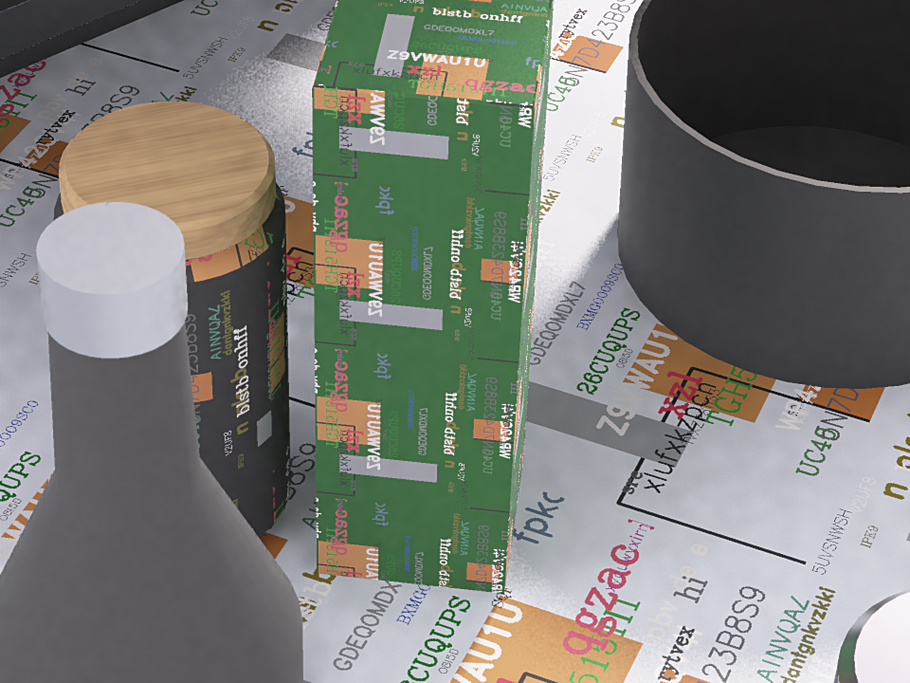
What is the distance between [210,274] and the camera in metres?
0.767

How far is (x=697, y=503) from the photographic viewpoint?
2.893 ft

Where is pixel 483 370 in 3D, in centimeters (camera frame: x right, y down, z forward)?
(0.9, 0.9, 77.9)

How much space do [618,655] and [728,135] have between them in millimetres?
296

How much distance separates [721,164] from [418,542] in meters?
0.177

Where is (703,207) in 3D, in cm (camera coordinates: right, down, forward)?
(9.1, -4.9, 90.2)

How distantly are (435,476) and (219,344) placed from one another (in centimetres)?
8.5

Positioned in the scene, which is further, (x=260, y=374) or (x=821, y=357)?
(x=821, y=357)

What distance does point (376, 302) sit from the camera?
76.6 cm

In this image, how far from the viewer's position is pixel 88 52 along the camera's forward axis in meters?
1.082

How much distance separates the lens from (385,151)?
28.65 inches

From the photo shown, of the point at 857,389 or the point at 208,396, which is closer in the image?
the point at 208,396

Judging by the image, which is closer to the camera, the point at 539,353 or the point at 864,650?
the point at 864,650

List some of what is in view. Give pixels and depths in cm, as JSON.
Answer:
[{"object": "box", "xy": [426, 283], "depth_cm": 75.9}]

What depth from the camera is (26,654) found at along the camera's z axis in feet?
1.816

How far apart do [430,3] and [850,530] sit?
256 mm

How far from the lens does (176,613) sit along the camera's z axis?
1.785 feet

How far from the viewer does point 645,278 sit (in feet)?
3.135
